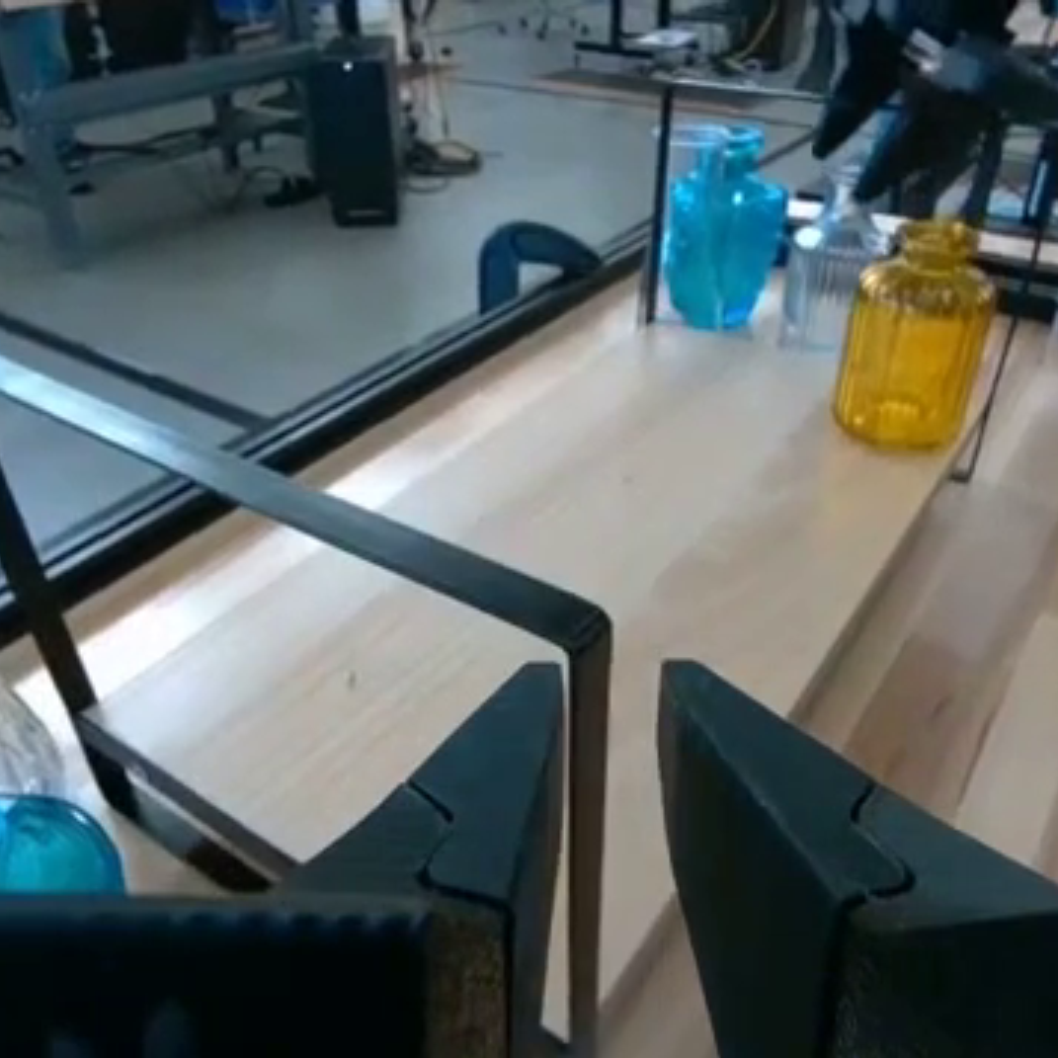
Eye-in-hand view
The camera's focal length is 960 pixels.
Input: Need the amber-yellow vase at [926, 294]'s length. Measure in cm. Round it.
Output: 10 centimeters
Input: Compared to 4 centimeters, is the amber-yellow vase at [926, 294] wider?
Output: yes
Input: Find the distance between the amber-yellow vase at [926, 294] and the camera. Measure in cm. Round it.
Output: 43 centimeters
